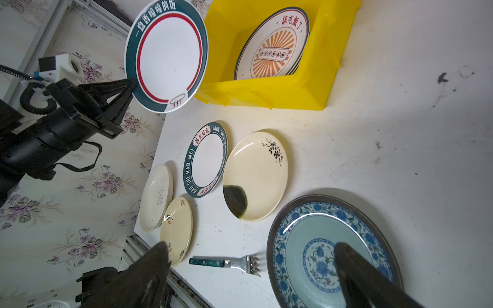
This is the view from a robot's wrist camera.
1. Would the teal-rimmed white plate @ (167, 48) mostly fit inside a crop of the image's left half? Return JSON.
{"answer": "yes"}
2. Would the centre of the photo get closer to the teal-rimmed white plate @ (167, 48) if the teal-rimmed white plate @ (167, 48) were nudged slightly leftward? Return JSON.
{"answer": "no"}
